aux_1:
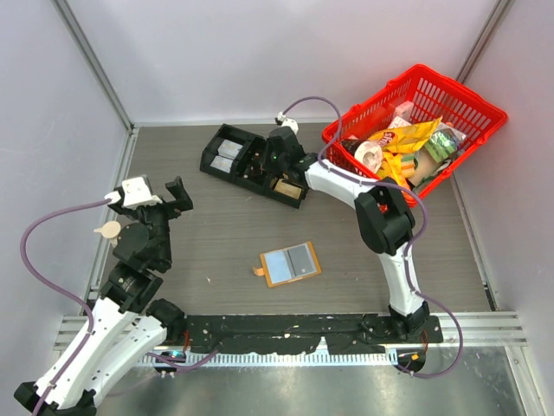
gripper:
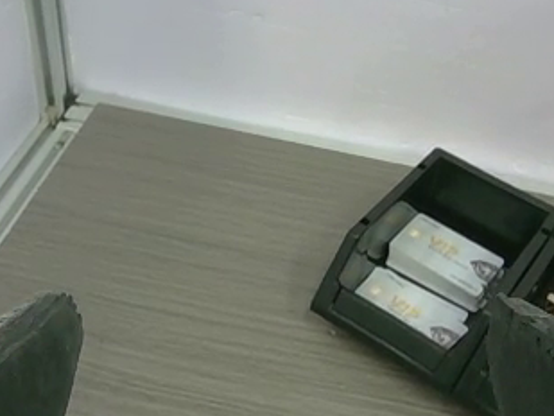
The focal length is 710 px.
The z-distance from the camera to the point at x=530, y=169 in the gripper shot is 71.9 cm.
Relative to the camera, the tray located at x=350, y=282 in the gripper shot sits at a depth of 54.6 cm.
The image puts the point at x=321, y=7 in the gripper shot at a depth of 65.5 cm.
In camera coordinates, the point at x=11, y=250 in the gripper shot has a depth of 57.7 cm.
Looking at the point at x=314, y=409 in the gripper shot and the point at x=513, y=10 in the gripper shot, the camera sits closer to the point at x=314, y=409 in the gripper shot.
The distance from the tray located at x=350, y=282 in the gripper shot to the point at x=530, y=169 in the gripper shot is 28.4 cm.
